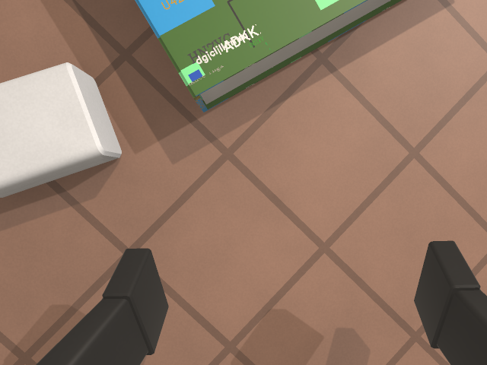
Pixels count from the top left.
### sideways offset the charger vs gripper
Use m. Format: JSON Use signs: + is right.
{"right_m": -0.083}

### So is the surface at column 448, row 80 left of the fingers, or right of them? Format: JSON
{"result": "right"}

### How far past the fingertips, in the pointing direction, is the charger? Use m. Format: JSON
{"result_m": 0.031}

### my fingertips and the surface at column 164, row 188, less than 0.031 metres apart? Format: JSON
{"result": false}

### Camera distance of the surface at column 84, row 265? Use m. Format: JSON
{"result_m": 0.140}

